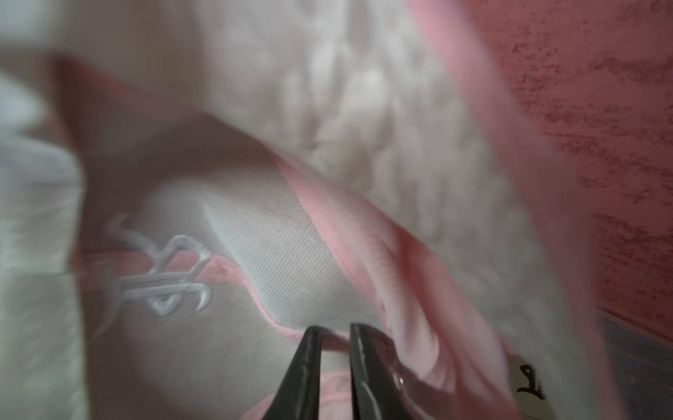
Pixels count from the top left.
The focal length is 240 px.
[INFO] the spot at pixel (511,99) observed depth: 36 centimetres
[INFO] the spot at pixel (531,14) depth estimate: 31 centimetres
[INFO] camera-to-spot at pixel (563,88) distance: 32 centimetres
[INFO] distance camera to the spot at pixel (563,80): 32 centimetres
